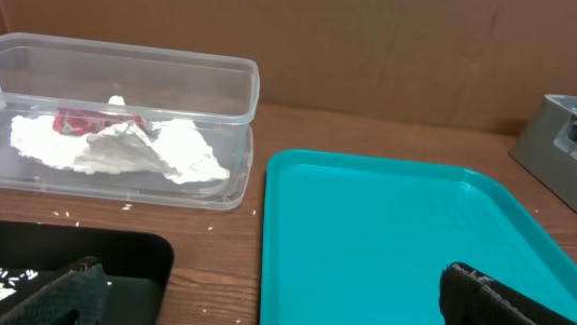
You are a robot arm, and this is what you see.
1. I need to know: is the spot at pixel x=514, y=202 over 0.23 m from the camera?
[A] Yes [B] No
[A] Yes
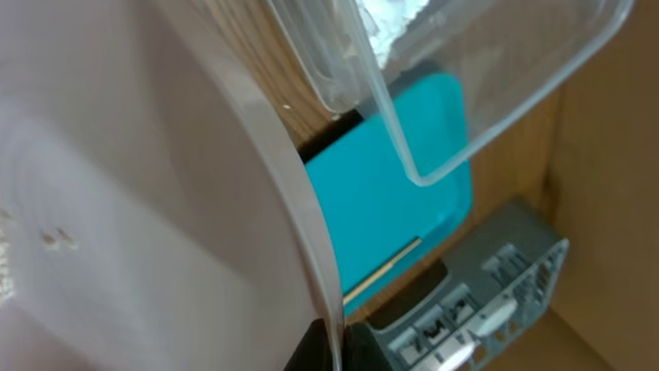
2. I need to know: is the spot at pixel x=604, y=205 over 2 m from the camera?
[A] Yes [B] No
[B] No
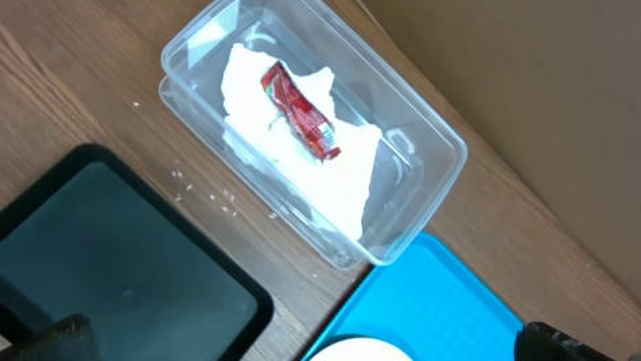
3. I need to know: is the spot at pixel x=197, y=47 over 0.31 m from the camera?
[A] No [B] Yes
[B] Yes
